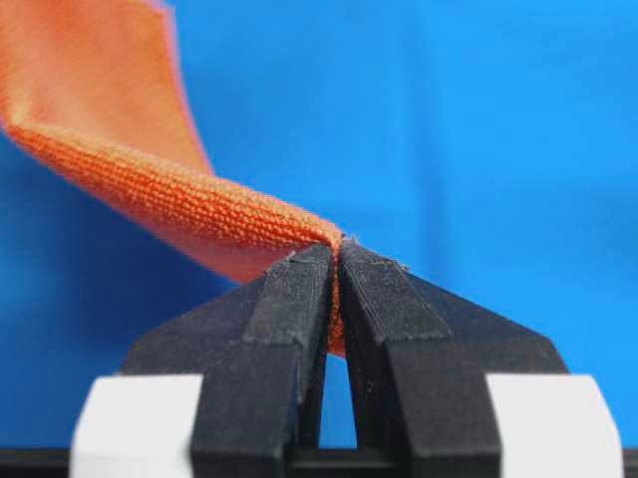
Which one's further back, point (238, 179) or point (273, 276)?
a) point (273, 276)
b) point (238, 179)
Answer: b) point (238, 179)
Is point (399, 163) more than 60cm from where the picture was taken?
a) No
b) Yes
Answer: a) No
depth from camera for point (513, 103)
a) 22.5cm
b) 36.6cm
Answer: b) 36.6cm
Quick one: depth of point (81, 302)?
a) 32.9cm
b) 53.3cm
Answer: a) 32.9cm
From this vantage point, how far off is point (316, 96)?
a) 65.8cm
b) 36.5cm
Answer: b) 36.5cm
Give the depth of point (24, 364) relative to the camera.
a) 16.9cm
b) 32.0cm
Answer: b) 32.0cm
